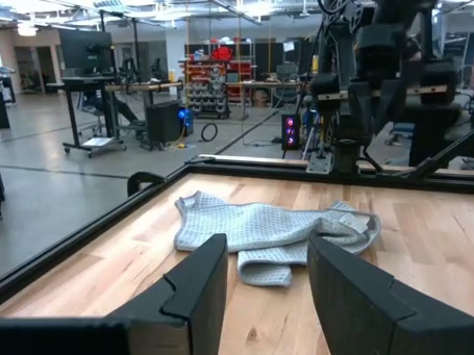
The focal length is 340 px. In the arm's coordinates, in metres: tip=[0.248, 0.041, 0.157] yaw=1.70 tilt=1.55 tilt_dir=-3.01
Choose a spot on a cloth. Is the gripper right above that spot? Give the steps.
Cloth: pixel (268, 230)
Spot straight below the gripper: below the image
Offset right in the image ≈ 0.030 m
Offset up in the image ≈ 0.334 m
Image right, in the arm's axes = (cos(yaw), sin(yaw)) = (cos(1.70), sin(1.70)) = (-0.129, 0.992)
Image up, in the arm's axes = (-sin(yaw), cos(yaw)) = (-0.992, -0.129)
Move = offset right * image right + offset up * image up = 0.030 * (-0.129, 0.992) + 0.334 * (-0.992, -0.129) = (-0.335, -0.013) m
New position = tip + move = (0.248, 0.041) + (-0.335, -0.013) = (-0.087, 0.028) m
Distance to move = sqrt((-0.335)^2 + (-0.013)^2) = 0.335 m
Lined up (within 0.02 m)? 0.335 >= 0.02, so no
